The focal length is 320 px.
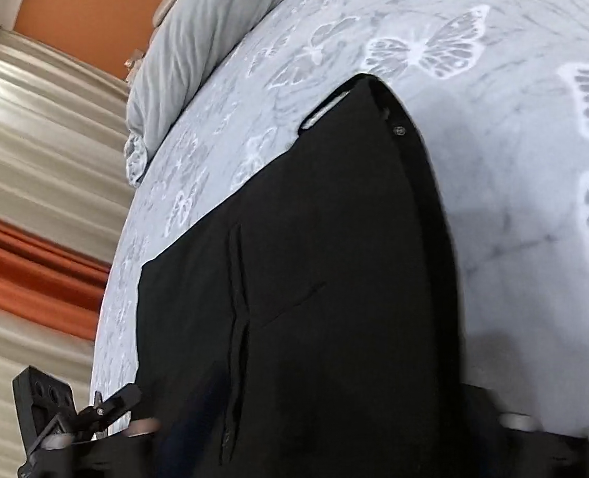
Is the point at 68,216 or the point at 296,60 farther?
the point at 68,216

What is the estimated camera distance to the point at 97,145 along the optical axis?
5.813 ft

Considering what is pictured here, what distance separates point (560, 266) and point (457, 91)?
0.377ft

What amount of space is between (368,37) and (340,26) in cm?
9.3

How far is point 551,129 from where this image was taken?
102 mm

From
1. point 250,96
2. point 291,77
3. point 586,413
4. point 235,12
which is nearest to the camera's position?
point 586,413

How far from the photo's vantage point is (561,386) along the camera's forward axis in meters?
0.068

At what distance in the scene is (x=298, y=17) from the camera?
485 millimetres

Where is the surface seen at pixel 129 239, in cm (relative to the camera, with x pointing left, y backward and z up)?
(46.2, -81.6, 1.2)

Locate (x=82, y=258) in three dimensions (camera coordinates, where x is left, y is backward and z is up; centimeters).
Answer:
(116.8, -149.2, -6.2)

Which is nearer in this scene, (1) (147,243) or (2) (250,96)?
(2) (250,96)

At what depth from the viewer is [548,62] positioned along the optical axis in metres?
0.110

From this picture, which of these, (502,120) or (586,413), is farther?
(502,120)

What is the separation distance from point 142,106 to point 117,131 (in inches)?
45.87

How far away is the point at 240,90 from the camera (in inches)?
19.73

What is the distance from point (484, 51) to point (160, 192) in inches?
26.03

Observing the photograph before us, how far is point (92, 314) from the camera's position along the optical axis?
4.616 ft

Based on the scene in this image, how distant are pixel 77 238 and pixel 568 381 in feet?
6.409

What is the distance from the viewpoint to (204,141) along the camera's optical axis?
531 millimetres

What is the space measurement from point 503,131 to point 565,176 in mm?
40

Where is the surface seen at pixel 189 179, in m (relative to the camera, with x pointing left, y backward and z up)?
(0.172, -0.503, 0.100)

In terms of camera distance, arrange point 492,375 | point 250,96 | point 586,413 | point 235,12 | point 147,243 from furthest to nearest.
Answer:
point 235,12
point 147,243
point 250,96
point 492,375
point 586,413

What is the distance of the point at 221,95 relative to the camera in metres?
0.613
